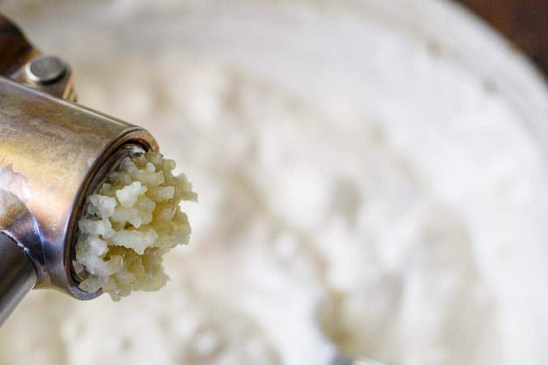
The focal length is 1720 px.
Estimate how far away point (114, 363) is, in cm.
39.7
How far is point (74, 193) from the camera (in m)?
0.29
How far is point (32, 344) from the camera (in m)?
0.40
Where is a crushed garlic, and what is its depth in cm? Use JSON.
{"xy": [131, 227], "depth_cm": 30.7}
